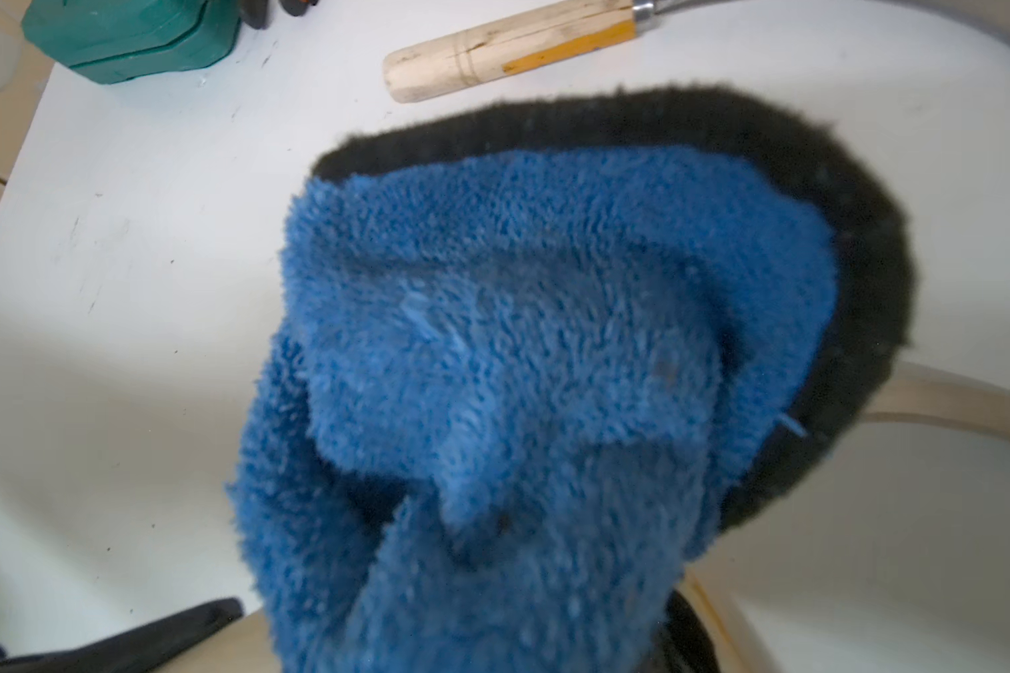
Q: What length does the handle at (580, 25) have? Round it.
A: about 14 centimetres
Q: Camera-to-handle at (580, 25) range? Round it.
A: about 21 centimetres
